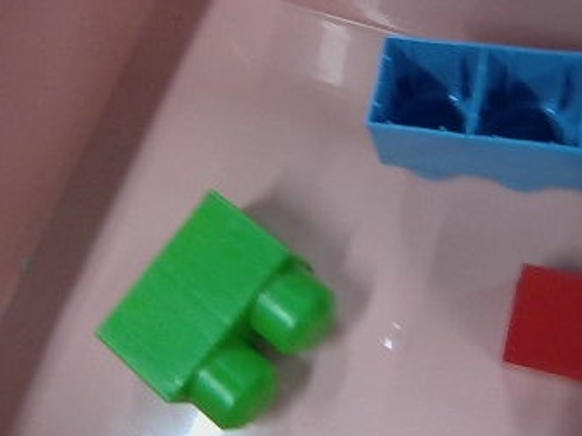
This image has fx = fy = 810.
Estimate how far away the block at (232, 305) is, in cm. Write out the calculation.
Physical size ~ 6.2 cm
Opposite edges: (160, 395), (282, 245)
Size in pixels = sqrt((282 - 160)**2 + (395 - 245)**2) = 193 px
Distance from the camera = focal length * physical size / size in pixels = 810 * 6.2 / 193 = 26.0 cm
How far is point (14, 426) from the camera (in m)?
0.304
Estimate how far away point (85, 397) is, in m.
0.302
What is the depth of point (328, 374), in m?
0.285
